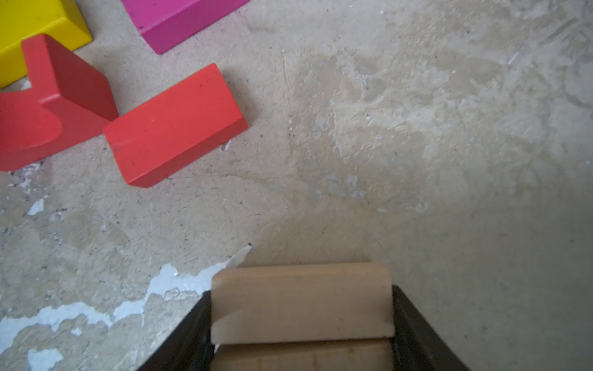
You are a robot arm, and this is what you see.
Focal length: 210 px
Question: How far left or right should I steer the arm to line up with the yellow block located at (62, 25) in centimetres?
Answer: 11.7 to the left

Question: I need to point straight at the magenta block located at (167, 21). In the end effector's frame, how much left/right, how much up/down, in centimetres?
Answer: 6.3 to the left, 10.9 up

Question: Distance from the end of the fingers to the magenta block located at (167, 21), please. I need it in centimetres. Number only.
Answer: 14.3

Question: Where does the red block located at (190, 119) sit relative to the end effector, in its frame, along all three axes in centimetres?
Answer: 4.8 to the left, 6.9 up, 3.9 forward

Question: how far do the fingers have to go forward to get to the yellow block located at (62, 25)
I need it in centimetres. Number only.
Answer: 6.9

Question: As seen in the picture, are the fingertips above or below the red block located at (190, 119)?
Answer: below

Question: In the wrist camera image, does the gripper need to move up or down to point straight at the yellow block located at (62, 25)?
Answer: up

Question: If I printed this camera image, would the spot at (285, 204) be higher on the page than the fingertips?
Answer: yes

